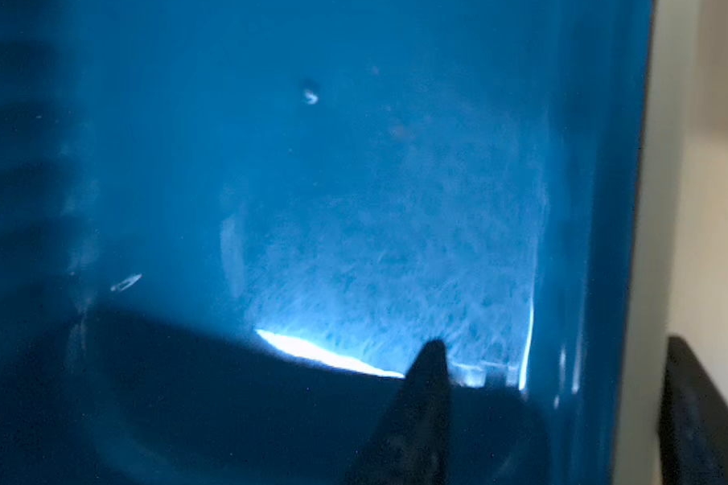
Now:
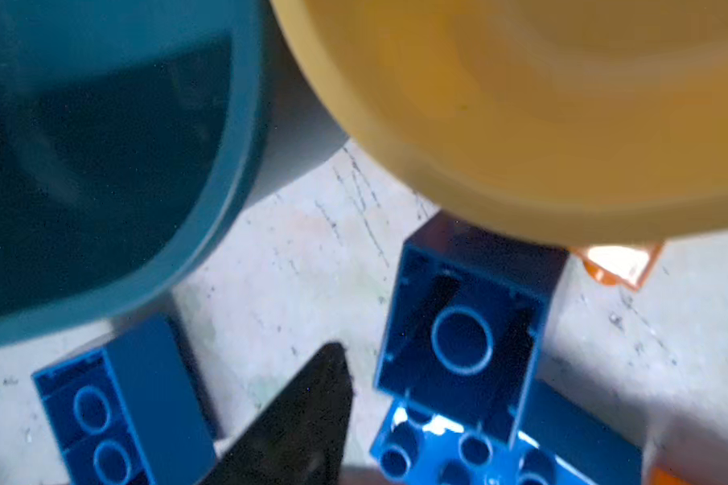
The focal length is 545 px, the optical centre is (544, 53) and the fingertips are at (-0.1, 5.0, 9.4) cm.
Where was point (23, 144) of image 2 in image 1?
[78, 379]
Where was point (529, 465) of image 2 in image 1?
out of view
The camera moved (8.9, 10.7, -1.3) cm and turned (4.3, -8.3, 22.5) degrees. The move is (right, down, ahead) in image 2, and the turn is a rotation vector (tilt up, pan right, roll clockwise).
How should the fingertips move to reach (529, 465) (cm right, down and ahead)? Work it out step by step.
Same point in image 1: out of view, so can't triangulate
Depth ≈ 13.1 cm
Right of the camera ≈ -0.4 cm
Down from the camera ≈ 9.3 cm
From the fingertips = (right, down, depth) - fingertips = (-0.4, 9.3, 13.1) - (-0.1, 5.0, 9.4) = (-0.3, 4.3, 3.7) cm
Between the fingers? no
